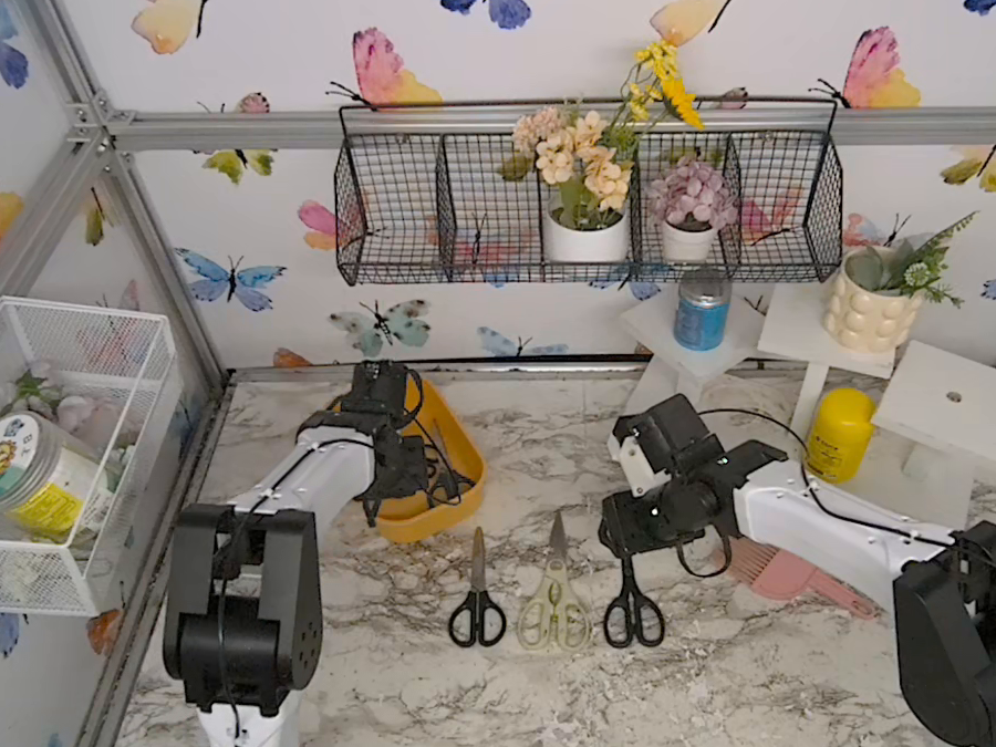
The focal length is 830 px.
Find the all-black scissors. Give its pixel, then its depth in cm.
(629, 618), 98.3 cm
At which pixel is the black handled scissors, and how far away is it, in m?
(480, 616), 0.983 m
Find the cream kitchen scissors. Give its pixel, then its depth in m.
(556, 611), 0.983 m
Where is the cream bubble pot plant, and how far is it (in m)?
(871, 310), 0.891 m
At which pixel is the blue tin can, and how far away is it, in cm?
(704, 301), 98.6 cm
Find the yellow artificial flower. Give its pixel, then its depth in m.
(664, 60), 0.835 m
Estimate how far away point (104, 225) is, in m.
1.004
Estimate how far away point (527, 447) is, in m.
1.151
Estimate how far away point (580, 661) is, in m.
0.952
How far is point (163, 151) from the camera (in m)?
0.998
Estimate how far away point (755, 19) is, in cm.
89.4
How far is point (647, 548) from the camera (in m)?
0.878
